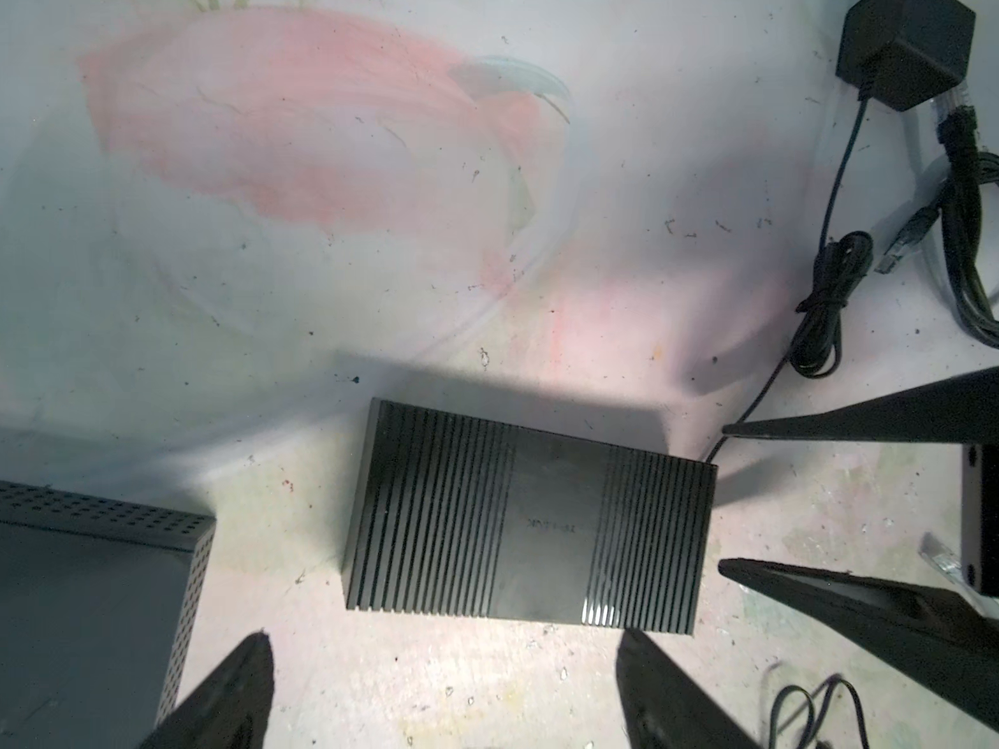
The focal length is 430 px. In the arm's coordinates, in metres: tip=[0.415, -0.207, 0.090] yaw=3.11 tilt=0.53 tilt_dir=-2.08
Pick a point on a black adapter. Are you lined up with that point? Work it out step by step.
Black adapter: pixel (905, 43)
Going straight down, the gripper lands at: (396, 564)
Error right in the picture ≈ 0.238 m
Error up in the picture ≈ 0.205 m
Picture right, in the arm's axes = (cos(yaw), sin(yaw)) = (cos(3.11), sin(3.11)) = (-1.000, 0.032)
Picture up, in the arm's axes = (-sin(yaw), cos(yaw)) = (-0.032, -1.000)
Move = error right × picture right + error up × picture up = 0.238 × (-1.000, 0.032) + 0.205 × (-0.032, -1.000) = (-0.245, -0.197) m
New position = tip + move = (0.415, -0.207) + (-0.245, -0.197) = (0.170, -0.404) m
Length of the move = √((-0.245)² + (-0.197)²) = 0.314 m
Lined up (within 0.02 m)? 0.314 ≥ 0.02, so no
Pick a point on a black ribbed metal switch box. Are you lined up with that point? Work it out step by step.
Black ribbed metal switch box: pixel (505, 521)
Going straight down, the gripper lands at: (396, 564)
Error right in the picture ≈ 0.040 m
Error up in the picture ≈ 0.010 m
Picture right, in the arm's axes = (cos(yaw), sin(yaw)) = (cos(3.11), sin(3.11)) = (-1.000, 0.032)
Picture up, in the arm's axes = (-sin(yaw), cos(yaw)) = (-0.032, -1.000)
Move = error right × picture right + error up × picture up = 0.040 × (-1.000, 0.032) + 0.010 × (-0.032, -1.000) = (-0.040, -0.009) m
New position = tip + move = (0.415, -0.207) + (-0.040, -0.009) = (0.375, -0.216) m
Length of the move = √((-0.040)² + (-0.009)²) = 0.041 m
Lined up (within 0.02 m)? 0.041 ≥ 0.02, so no
